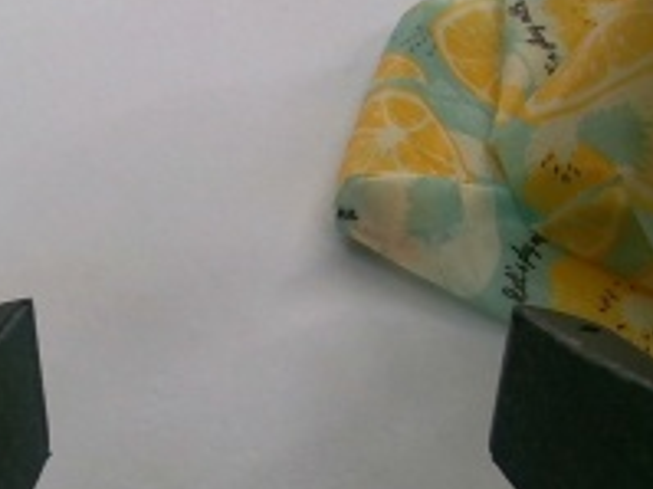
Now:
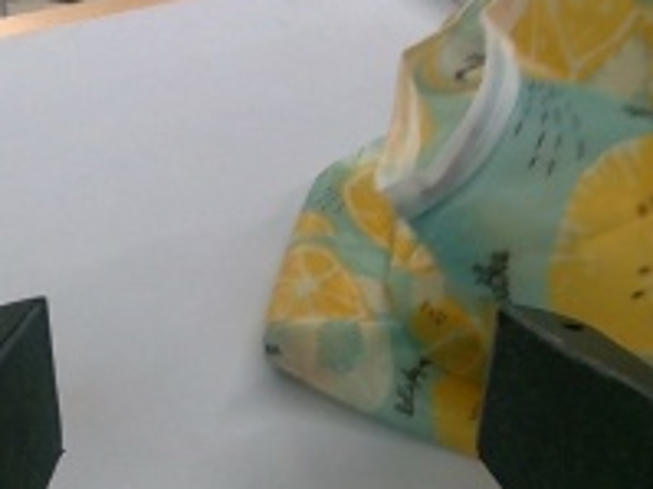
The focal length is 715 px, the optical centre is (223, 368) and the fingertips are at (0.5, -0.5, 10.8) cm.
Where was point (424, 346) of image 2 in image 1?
[537, 219]
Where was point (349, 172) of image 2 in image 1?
[443, 9]
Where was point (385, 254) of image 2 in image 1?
[487, 108]
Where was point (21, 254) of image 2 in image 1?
[39, 100]
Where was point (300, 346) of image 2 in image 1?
[384, 208]
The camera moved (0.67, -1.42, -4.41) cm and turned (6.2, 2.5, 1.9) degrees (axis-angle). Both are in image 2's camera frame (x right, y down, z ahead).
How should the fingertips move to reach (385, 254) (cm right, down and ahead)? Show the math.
Same point in image 1: (487, 108)
Lens distortion: small
Corrected for the turn = (487, 108) rotated by (-6.2, -2.5, -1.9) degrees = (437, 188)
Disparity in y = 188 − 254 = -66 px
Pixels from centre = 188 − 368 = -180 px
Depth = (focal length × move down − pixels from centre × move ahead) / disparity = (715 × (-1.42) − (-180) × (-4.41)) / (-66) = (-1015.3 − 793.8) / (-66) = -1809.1 / (-66) = 27.4 cm
Right of the camera = (x − centre x) × depth / focal length = (385 − 223) × 27.4 / 715 = 6.2 cm
Down from the camera = (y − centre y) × depth / focal length = (254 − 368) × 27.4 / 715 = -4.4 cm
From the fingertips = (right, down, depth) − fingertips = (6.2, -4.4, 27.4) − (0.5, -0.5, 10.8) = (5.7, -3.9, 16.6) cm
Is that point where the fingertips would close? no
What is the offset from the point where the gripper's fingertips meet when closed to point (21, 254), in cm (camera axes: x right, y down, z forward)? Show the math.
Same point in image 1: (39, 100)
Lens distortion: small
Corrected for the turn = (39, 100) rotated by (-6.2, -2.5, -1.9) degrees = (5, 189)
Disparity in y = 189 − 254 = -65 px
Pixels from centre = 189 − 368 = -179 px
Depth = (focal length × move down − pixels from centre × move ahead) / disparity = (715 × (-1.42) − (-179) × (-4.41)) / (-65) = (-1015.3 − 789.39) / (-65) = -1804.69 / (-65) = 27.8 cm
Right of the camera = (x − centre x) × depth / focal length = (21 − 223) × 27.8 / 715 = -7.9 cm
Down from the camera = (y − centre y) × depth / focal length = (254 − 368) × 27.8 / 715 = -4.4 cm
From the fingertips = (right, down, depth) − fingertips = (-7.9, -4.4, 27.8) − (0.5, -0.5, 10.8) = (-8.4, -3.9, 17.0) cm
Is that point where the fingertips would close? no
